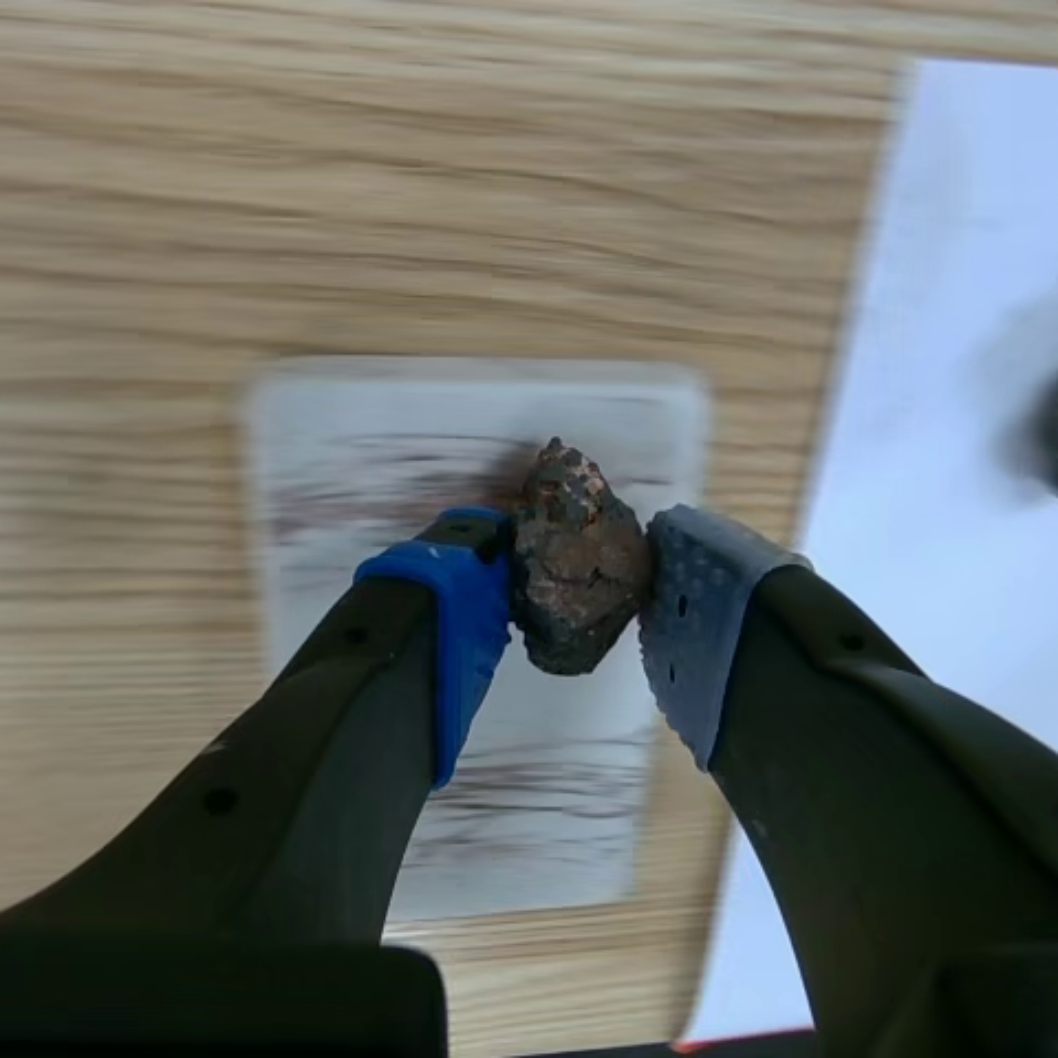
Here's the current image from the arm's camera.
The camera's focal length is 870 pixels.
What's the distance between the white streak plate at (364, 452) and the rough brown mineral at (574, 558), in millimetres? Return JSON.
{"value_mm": 39}

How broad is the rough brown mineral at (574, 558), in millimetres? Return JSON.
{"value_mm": 23}

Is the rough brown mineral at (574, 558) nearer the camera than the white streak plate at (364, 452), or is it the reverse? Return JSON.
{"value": "white streak plate"}

